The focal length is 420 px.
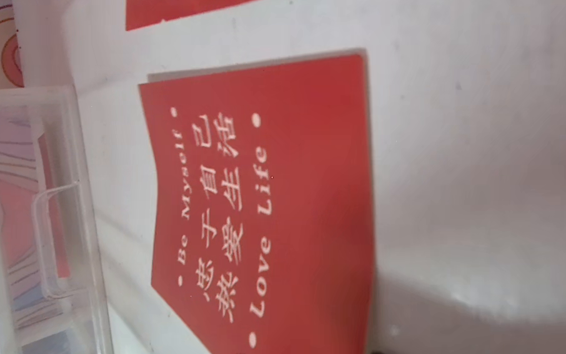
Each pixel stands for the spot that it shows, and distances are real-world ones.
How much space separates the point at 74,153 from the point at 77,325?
134 millimetres

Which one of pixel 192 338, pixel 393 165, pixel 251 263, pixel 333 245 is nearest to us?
pixel 393 165

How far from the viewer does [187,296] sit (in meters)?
0.201

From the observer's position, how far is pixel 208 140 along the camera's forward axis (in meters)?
0.158

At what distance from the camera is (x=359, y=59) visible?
0.287 feet

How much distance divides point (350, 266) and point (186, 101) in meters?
0.097

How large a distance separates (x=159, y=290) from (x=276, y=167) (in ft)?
0.462

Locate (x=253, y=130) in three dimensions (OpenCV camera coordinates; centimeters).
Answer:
(-0.9, -1.4, 13.0)

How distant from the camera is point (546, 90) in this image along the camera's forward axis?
5.8cm

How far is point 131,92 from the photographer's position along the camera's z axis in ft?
0.743

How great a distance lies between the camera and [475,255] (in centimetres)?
7.4

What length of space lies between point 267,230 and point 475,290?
69 millimetres

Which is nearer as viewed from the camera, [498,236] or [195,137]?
[498,236]

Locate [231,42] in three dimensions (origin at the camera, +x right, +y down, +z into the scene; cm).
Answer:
(-1.6, -4.0, 13.2)

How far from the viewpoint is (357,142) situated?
9.3 cm

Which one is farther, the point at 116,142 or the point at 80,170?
the point at 80,170

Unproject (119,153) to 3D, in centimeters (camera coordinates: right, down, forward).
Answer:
(-10.1, -1.5, 26.9)

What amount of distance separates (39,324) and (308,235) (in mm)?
322

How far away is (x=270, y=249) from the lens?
132mm

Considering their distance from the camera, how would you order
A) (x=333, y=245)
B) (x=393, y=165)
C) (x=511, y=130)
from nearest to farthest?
(x=511, y=130)
(x=393, y=165)
(x=333, y=245)

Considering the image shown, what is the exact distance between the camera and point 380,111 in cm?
8.6

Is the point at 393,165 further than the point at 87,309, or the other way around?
the point at 87,309

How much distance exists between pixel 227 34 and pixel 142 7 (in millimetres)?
77
